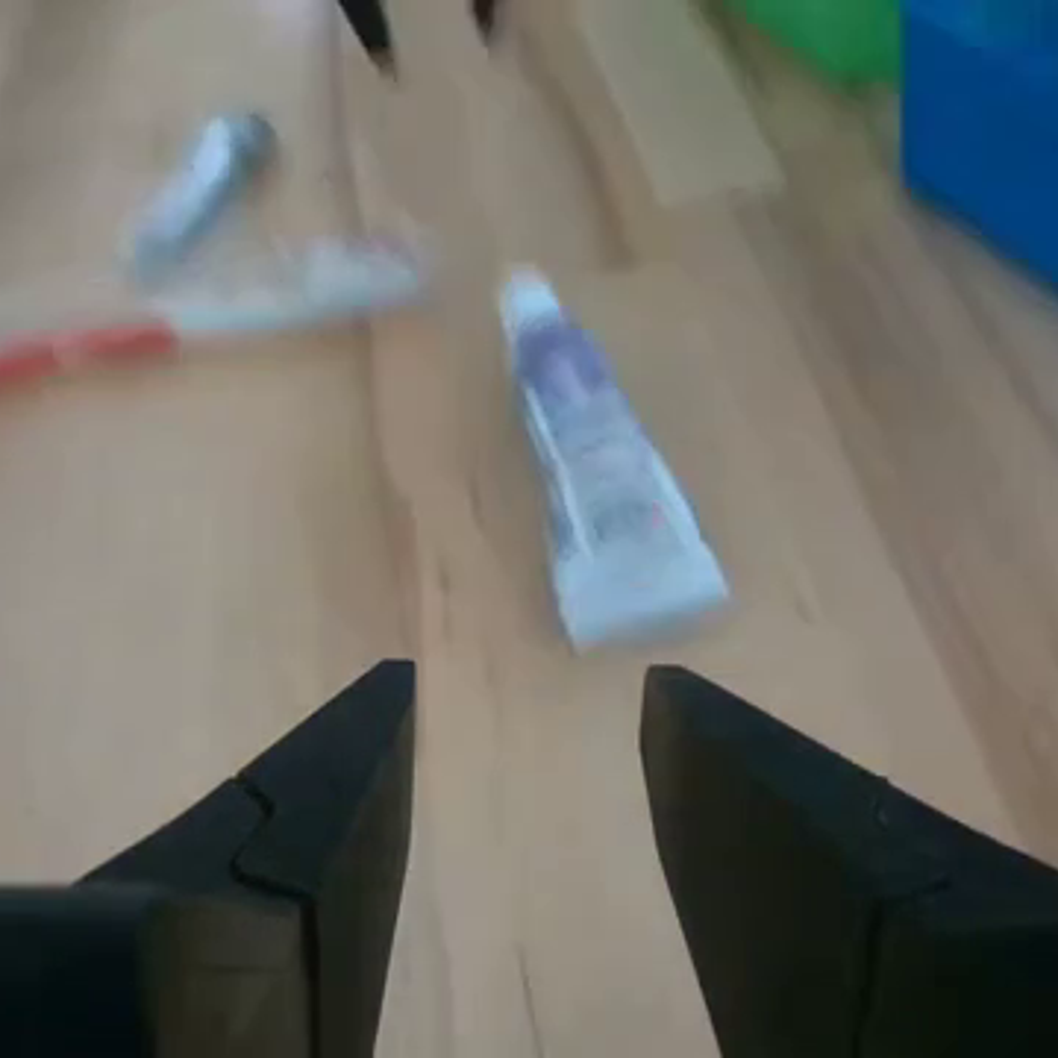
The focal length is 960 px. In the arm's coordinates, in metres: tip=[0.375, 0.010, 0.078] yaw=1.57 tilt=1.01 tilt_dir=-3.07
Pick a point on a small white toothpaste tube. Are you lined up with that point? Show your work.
Small white toothpaste tube: at (636, 574)
Where the gripper would land, going straight down: (571, 909)
Error right in the image ≈ 0.019 m
Error up in the image ≈ 0.068 m
Image right, in the arm's axes = (cos(yaw), sin(yaw)) = (cos(1.57), sin(1.57)) = (0.001, 1.000)
Image up, in the arm's axes = (-sin(yaw), cos(yaw)) = (-1.000, 0.001)
Move = error right × image right + error up × image up = 0.019 × (0.001, 1.000) + 0.068 × (-1.000, 0.001) = (-0.068, 0.019) m
Target = tip + move = (0.375, 0.010) + (-0.068, 0.019) = (0.307, 0.029) m
Length of the move = √((-0.068)² + 0.019²) = 0.071 m
Lined up (within 0.02 m)? 0.071 ≥ 0.02, so no
